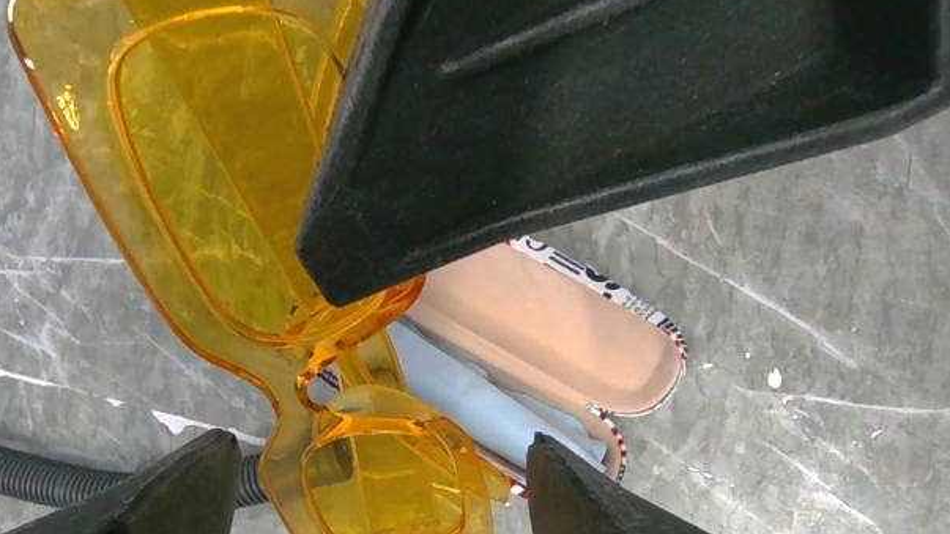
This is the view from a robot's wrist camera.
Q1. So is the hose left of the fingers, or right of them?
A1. I'm going with left.

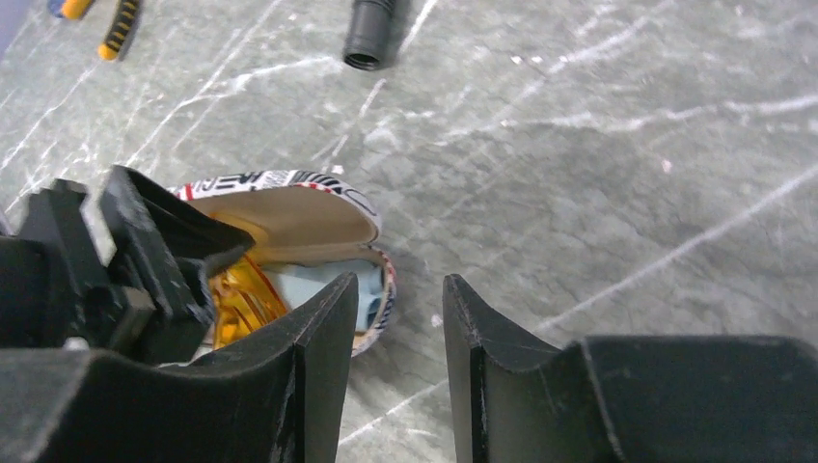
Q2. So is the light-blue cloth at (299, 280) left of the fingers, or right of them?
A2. I'm going with left.

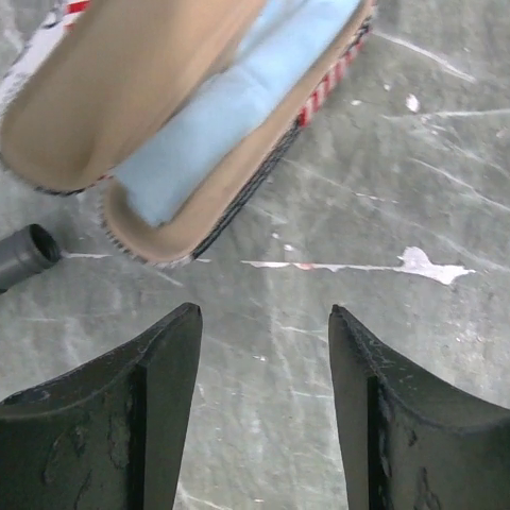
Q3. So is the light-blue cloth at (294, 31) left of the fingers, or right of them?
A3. I'm going with right.

